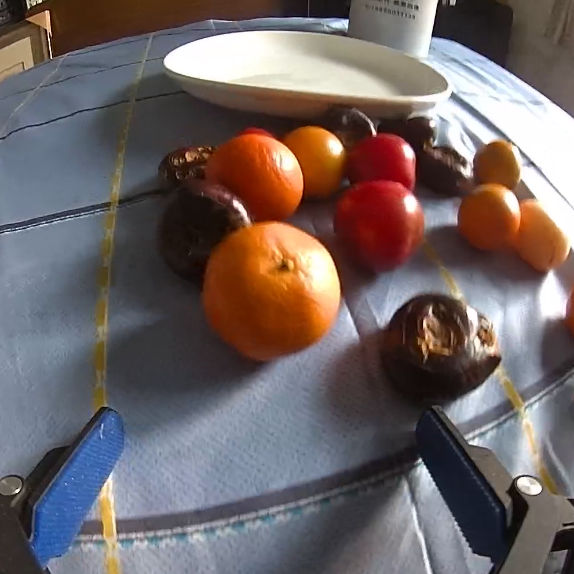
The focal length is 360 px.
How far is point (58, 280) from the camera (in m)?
0.151
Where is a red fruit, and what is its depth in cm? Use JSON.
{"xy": [379, 224], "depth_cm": 13.5}
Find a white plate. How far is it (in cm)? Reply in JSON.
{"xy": [275, 73], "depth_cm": 29.5}
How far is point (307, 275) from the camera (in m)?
0.108
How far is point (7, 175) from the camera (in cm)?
20.9
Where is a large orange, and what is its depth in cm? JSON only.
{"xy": [269, 279], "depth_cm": 10.5}
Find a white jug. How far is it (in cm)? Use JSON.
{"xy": [405, 23], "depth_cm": 37.6}
